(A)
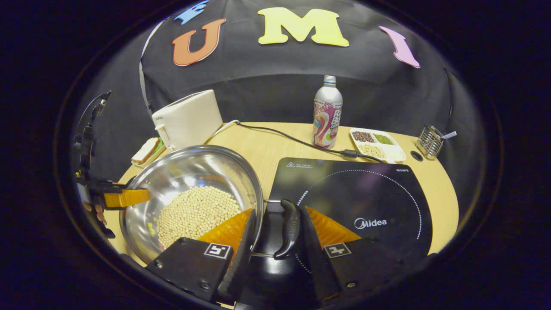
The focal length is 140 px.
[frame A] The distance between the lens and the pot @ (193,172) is 23.9cm.
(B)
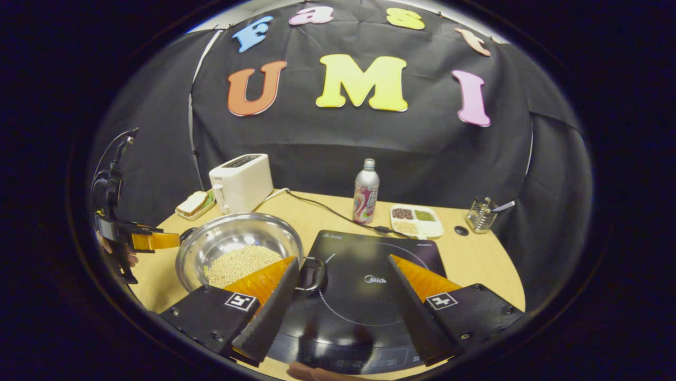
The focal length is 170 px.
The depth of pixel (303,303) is 21.2cm.
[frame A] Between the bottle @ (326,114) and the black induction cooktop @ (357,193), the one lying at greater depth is the bottle.
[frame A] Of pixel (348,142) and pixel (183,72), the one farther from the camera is pixel (183,72).
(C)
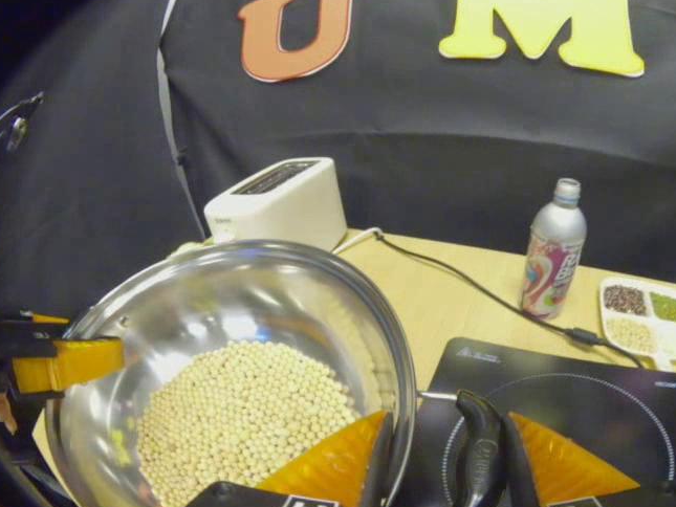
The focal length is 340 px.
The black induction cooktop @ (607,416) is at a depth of 18.9cm.
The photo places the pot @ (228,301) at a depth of 26.4cm.
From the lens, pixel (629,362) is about 26.2cm away.
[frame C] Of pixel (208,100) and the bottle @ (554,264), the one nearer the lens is the bottle @ (554,264).
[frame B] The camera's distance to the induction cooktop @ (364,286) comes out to 25.1cm.
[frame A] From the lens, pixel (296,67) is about 44.1cm away.
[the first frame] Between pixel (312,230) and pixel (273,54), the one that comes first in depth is pixel (312,230).
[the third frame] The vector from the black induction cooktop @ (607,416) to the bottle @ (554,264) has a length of 20.9cm.
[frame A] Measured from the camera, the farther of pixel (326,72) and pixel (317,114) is pixel (326,72).
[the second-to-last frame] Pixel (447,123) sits 54.3cm from the camera.
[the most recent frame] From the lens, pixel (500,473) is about 8.4cm away.
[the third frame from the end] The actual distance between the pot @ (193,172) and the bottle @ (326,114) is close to 31.6cm.
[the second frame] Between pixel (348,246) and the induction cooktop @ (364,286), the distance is 11.1cm.
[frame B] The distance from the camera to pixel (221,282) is 22.9cm.
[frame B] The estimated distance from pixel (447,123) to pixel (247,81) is 95.7cm.
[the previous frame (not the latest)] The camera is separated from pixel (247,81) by 56.1cm.
